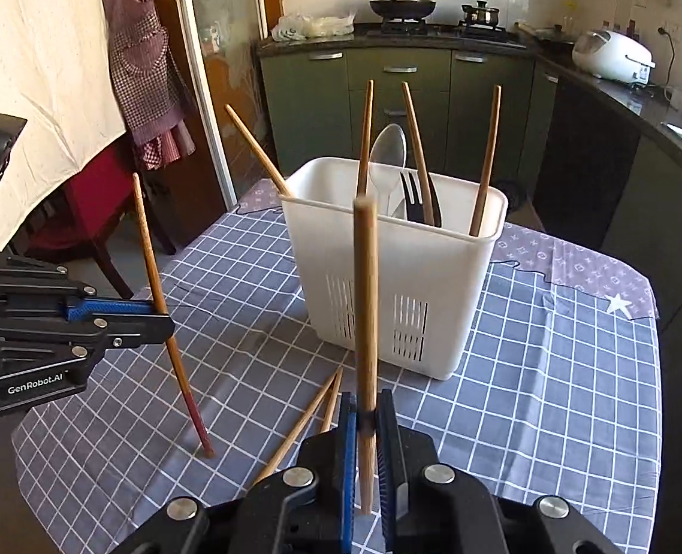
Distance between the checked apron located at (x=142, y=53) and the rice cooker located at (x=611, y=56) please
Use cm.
161.3 cm
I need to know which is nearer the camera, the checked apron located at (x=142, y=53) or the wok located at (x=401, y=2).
the checked apron
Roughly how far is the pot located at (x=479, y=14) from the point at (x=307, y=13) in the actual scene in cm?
93.8 cm
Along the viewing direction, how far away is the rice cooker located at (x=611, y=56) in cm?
89.2 cm
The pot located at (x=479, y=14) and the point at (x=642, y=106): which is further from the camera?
the pot located at (x=479, y=14)
